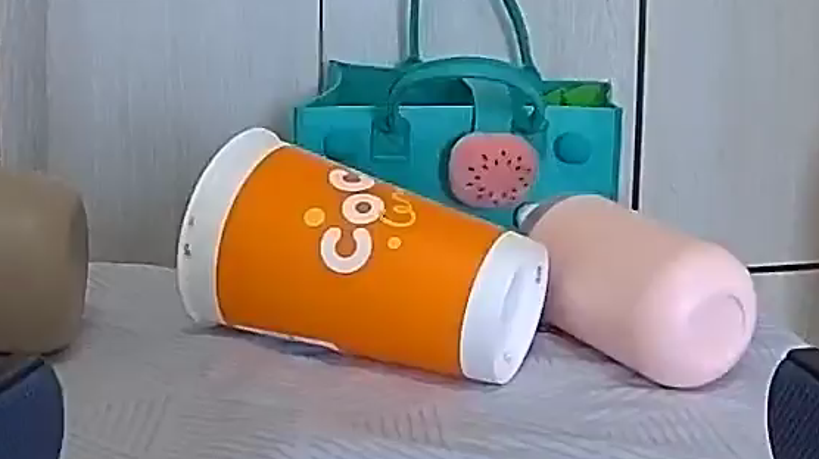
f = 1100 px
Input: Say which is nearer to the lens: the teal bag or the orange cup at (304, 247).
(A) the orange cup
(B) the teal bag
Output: A
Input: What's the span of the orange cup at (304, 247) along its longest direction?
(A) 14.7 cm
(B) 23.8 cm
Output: A
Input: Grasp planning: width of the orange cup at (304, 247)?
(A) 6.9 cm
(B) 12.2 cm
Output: A
